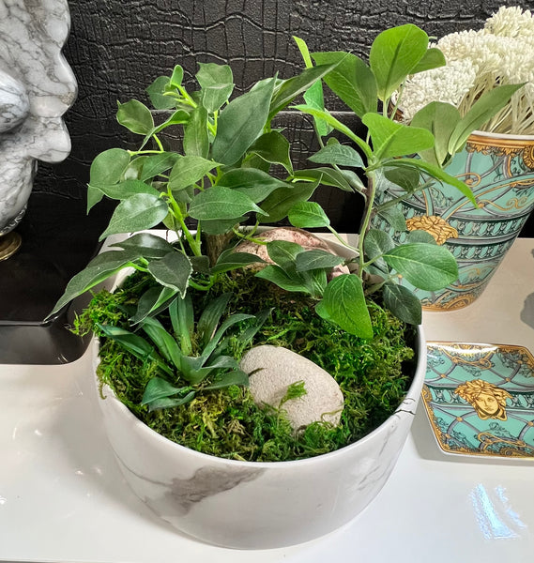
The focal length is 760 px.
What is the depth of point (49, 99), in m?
0.94
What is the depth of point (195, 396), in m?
0.69
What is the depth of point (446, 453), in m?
0.81
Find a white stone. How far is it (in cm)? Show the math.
Location: (287, 373)
Opposite edges: (244, 356), (340, 415)
Size in pixels = sqrt((340 - 244)^2 + (415 - 356)^2) = 113 px
Real size: about 10.3 cm
Depth = focal length * real size / size in pixels = 760 * 10.3 / 113 = 69.3 cm
